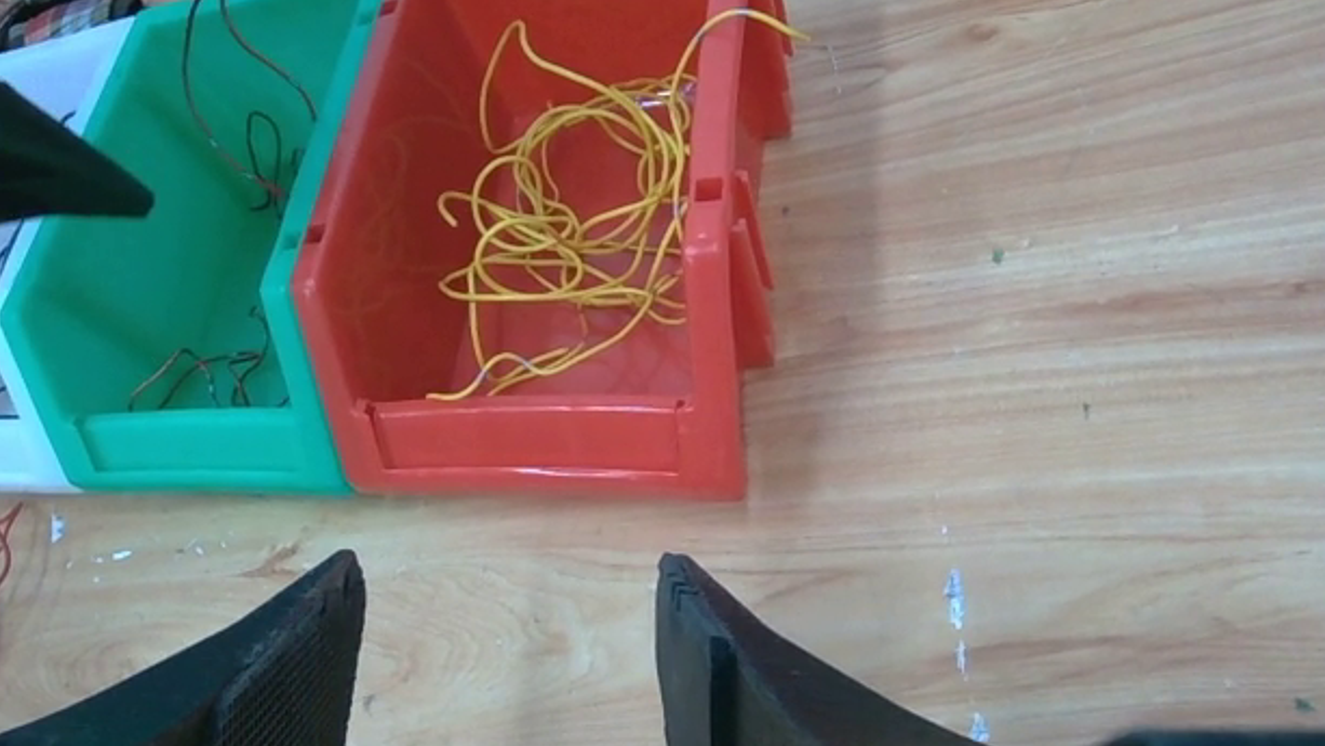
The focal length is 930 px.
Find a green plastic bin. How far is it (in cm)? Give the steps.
Location: (135, 290)
Endpoints: (162, 489), (203, 4)
Span in pixels = sqrt((203 - 162)^2 + (489 - 4)^2) = 487 px
Actual span: about 18.1 cm
Depth = focal length * actual span / span in pixels = 930 * 18.1 / 487 = 34.6 cm
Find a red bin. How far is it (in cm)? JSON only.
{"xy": [623, 427], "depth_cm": 24.3}
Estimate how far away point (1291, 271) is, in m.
0.24
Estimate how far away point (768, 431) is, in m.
0.27
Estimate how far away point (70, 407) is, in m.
0.32
